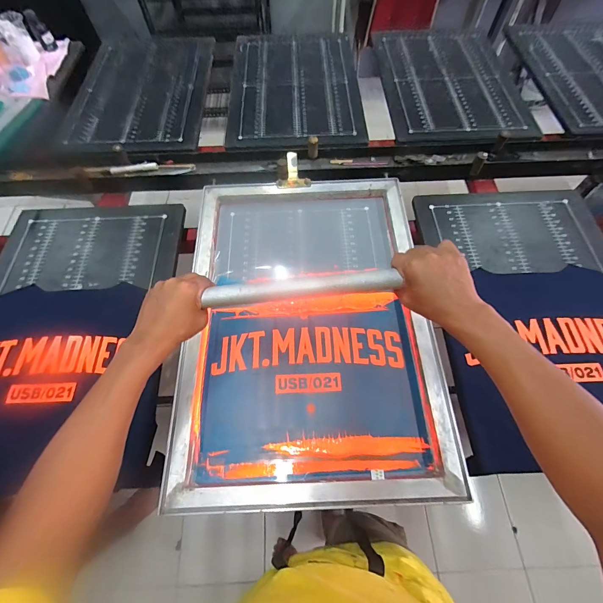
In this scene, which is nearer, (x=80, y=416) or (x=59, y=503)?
(x=59, y=503)

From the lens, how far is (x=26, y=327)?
62.2 cm

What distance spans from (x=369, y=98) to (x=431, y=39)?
1.028m

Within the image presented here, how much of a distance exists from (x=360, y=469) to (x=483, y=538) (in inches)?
40.69

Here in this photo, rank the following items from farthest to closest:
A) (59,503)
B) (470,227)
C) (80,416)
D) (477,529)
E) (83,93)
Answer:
(477,529), (83,93), (470,227), (80,416), (59,503)

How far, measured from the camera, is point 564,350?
1.905ft

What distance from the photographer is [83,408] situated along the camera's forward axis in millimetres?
343

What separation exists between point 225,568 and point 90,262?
42.74 inches

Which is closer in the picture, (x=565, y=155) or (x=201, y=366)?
(x=201, y=366)

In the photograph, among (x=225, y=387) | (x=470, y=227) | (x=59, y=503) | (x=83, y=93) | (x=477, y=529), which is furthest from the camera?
(x=477, y=529)

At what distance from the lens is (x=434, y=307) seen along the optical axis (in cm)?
37.6

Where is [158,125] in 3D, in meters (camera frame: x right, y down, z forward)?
(-0.402, -0.495, 0.882)

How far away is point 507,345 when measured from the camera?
32.9cm

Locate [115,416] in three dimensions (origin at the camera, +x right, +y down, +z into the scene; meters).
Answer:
(-0.207, 0.128, 0.350)

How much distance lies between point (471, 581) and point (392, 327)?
1.085 meters

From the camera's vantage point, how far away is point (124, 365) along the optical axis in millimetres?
365

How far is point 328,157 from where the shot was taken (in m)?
0.809

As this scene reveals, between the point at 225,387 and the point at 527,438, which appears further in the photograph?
the point at 225,387

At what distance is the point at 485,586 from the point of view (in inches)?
41.25

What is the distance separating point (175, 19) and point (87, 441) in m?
2.367

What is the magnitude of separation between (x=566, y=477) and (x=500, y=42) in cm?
131.1

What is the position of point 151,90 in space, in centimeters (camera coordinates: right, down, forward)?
(-44.8, -63.0, 93.8)

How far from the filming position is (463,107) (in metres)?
0.886
